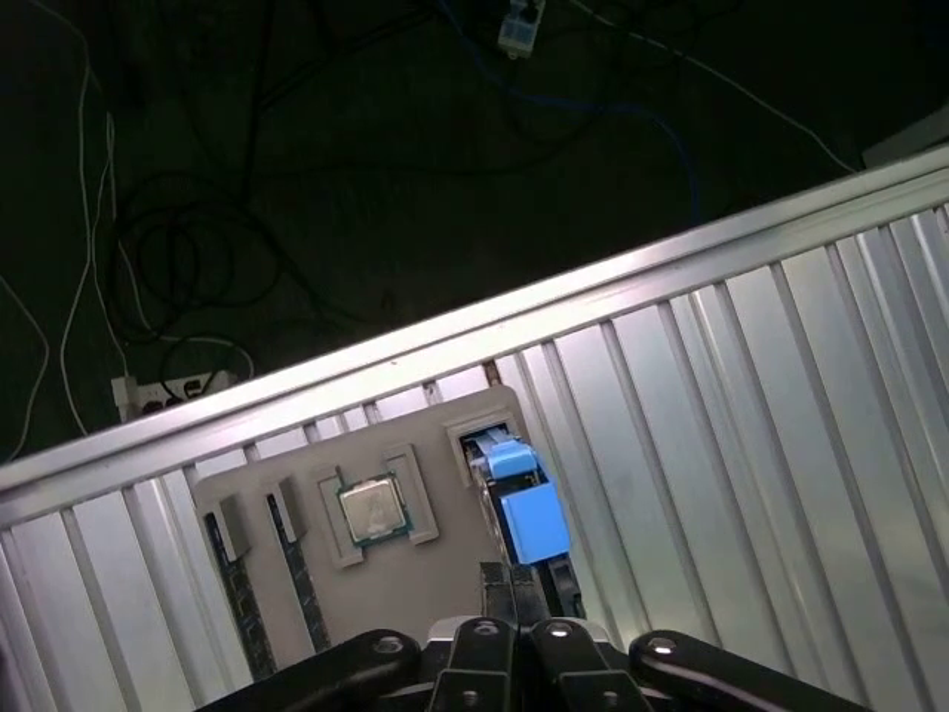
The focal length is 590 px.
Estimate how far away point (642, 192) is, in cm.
122.4
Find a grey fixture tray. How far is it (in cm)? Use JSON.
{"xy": [445, 594], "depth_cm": 36.0}
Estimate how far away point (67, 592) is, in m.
0.359
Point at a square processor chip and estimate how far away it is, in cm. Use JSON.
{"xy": [371, 513], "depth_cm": 34.8}
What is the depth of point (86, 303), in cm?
118.7
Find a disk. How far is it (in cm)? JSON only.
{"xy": [533, 513], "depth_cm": 21.3}
